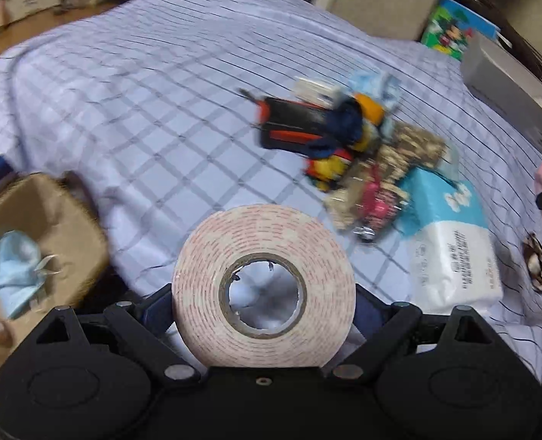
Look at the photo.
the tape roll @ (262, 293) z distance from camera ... 0.234 meters
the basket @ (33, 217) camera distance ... 0.291 meters
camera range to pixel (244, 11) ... 0.605 meters
